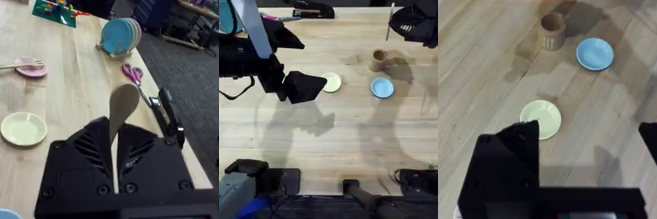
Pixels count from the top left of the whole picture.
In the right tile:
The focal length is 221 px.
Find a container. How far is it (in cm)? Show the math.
Pixel: (553, 31)
Edges: (552, 12), (552, 50)
Apparent size = 50 - 12 = 38 px
Actual size: about 7.6 cm
Distance = focal length * actual size / apparent size = 221 * 7.6 / 38 = 44.2 cm
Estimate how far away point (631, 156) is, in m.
0.411
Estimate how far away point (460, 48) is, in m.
0.493
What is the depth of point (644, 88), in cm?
45.5
